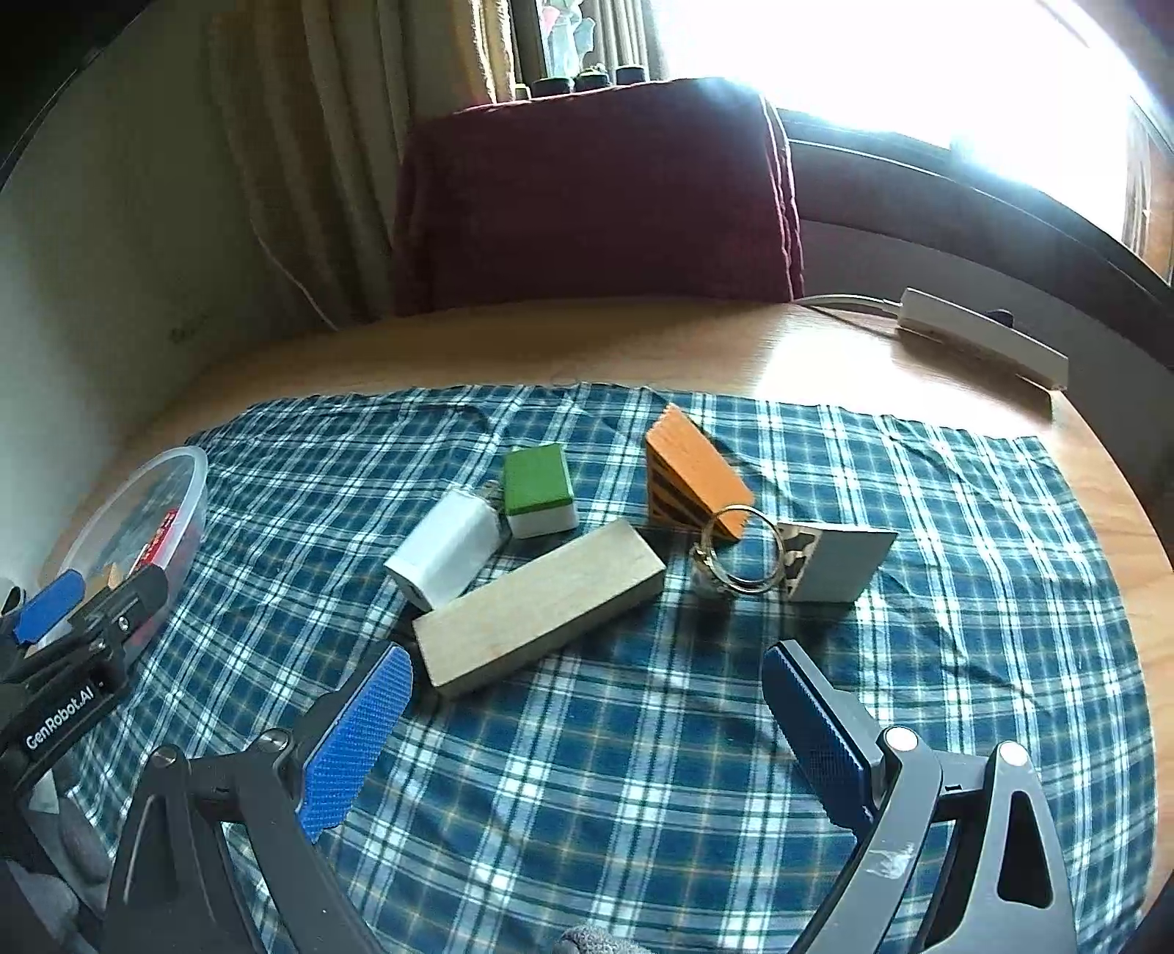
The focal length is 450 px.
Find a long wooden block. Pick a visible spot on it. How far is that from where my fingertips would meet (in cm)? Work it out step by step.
Where the fingertips would meet: at (593, 638), depth ≈ 12.9 cm
Long wooden block: at (532, 610), depth ≈ 15.2 cm
Ahead = object depth − fingertip depth = 15.2 − 12.9 = 2.3 cm
Right of the fingertips ≈ -2.1 cm
Down from the fingertips ≈ -0.3 cm
Total distance = √(ahead² + right² + down²) = √(2.3² + (-2.1)² + (-0.3)²) = 3.1 cm
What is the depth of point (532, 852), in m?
0.108
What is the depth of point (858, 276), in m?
0.468
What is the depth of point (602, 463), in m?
0.224
